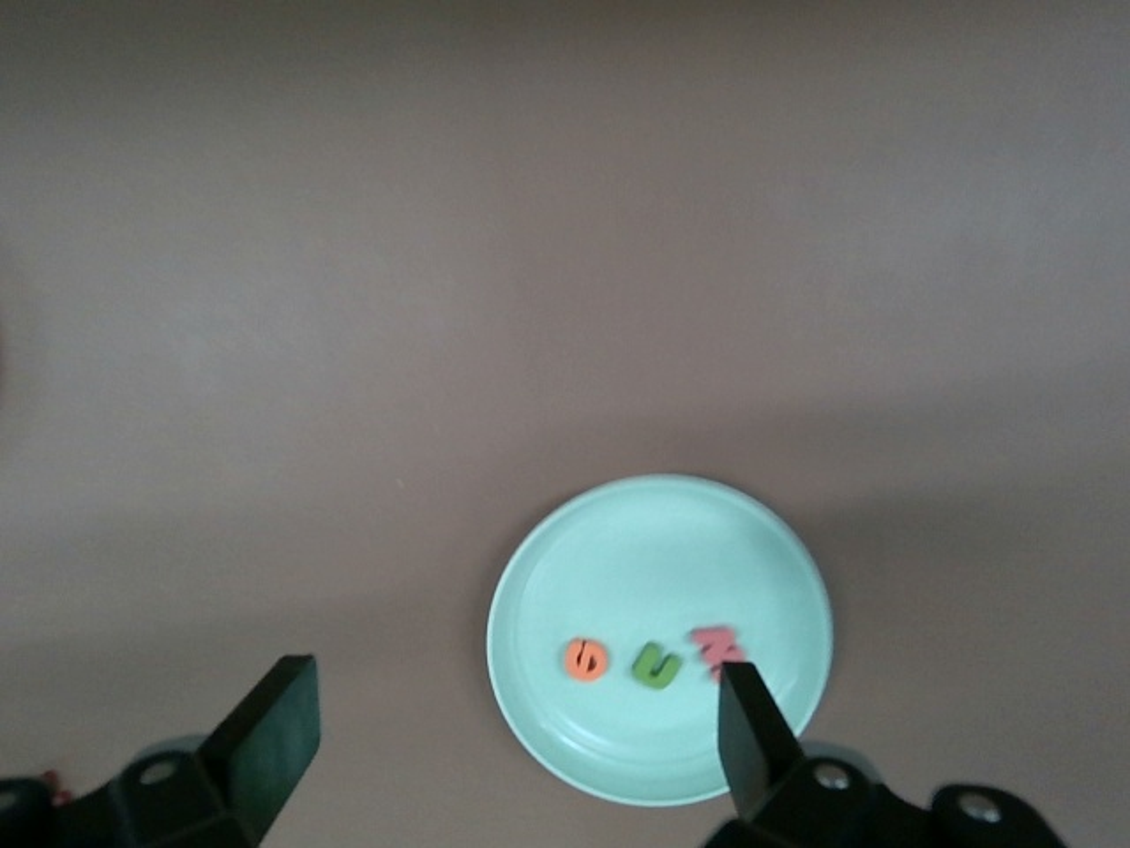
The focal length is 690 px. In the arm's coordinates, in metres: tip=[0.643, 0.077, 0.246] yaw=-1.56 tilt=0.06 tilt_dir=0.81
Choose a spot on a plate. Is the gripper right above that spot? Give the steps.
Plate: at (654, 548)
Spot straight below the gripper: (562, 503)
Offset right in the picture ≈ 0.054 m
Offset up in the picture ≈ -0.033 m
Picture right, in the arm's axes = (cos(yaw), sin(yaw)) = (cos(-1.56), sin(-1.56)) = (0.011, -1.000)
Picture up, in the arm's axes = (-sin(yaw), cos(yaw)) = (1.000, 0.011)
Move = offset right * picture right + offset up * picture up = 0.054 * (0.011, -1.000) + (-0.033) * (1.000, 0.011) = (-0.032, -0.054) m
Goal = tip + move = (0.643, 0.077) + (-0.032, -0.054) = (0.611, 0.023) m
Length of the move = sqrt((-0.032)^2 + (-0.054)^2) = 0.063 m
Lined up (within 0.02 m)? 0.063 >= 0.02, so no
